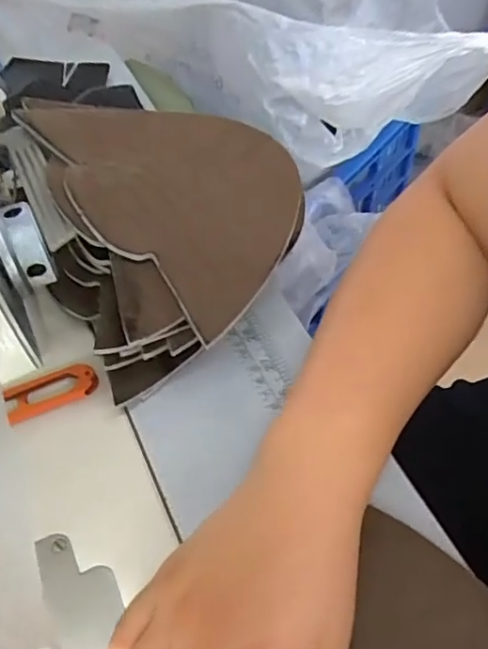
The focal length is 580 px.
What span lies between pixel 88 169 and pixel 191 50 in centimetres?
32.5

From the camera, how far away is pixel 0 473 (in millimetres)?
322

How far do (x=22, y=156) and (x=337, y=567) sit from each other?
0.314 m

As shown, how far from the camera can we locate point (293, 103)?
55.9 cm

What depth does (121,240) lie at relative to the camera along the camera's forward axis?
338mm

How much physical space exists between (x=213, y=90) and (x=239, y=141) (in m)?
0.267

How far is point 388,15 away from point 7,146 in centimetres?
56.8

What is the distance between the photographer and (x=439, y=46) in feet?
1.836

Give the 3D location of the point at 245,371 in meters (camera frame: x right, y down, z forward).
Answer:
(0.001, 0.030, 0.362)

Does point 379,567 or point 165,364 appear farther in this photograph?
point 165,364

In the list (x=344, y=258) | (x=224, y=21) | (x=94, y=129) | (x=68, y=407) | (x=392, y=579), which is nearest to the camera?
(x=392, y=579)

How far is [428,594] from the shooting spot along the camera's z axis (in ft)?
0.890

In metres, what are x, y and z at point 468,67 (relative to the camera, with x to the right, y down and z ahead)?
(0.247, -0.283, 0.644)

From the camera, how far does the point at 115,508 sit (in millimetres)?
319

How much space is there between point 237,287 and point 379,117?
1.202 ft

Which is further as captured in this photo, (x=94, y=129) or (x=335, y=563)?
(x=94, y=129)

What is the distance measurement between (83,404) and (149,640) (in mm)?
151

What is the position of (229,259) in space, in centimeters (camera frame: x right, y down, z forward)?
(-0.8, -3.9, 34.5)

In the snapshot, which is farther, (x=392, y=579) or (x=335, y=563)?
(x=392, y=579)

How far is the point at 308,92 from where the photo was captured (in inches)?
21.59

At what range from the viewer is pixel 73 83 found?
1.845 ft

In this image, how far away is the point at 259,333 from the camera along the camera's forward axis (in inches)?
14.89

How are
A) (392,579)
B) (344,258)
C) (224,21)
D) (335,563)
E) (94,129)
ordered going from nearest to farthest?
(335,563) → (392,579) → (94,129) → (224,21) → (344,258)
